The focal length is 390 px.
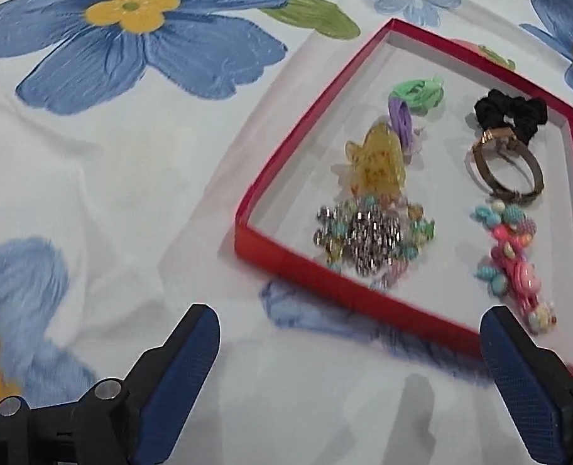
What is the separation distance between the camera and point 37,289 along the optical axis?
4.72 inches

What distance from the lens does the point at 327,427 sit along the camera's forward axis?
118 millimetres

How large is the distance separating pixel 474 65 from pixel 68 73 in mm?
354

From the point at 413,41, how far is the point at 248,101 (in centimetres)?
19.7

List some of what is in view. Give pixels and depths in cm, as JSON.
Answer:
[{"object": "red tray", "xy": [279, 247], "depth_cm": 16.7}, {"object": "flowered bedsheet", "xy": [305, 422], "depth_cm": 11.7}]

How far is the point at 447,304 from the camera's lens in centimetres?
18.9

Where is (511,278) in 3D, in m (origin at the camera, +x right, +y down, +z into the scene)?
(0.125, 0.028, 0.191)

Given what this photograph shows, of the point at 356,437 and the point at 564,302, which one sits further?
the point at 564,302

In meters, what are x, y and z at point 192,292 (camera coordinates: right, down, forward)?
(-0.039, 0.025, 0.157)

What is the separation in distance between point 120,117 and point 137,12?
0.134m

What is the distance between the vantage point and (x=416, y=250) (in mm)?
203

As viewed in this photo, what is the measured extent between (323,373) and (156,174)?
132 millimetres

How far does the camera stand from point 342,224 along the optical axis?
0.200m

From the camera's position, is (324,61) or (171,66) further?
(324,61)

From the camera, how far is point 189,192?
199mm

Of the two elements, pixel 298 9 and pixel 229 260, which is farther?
pixel 298 9

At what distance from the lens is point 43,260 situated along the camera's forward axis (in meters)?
0.128

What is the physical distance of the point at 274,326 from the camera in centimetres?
15.3
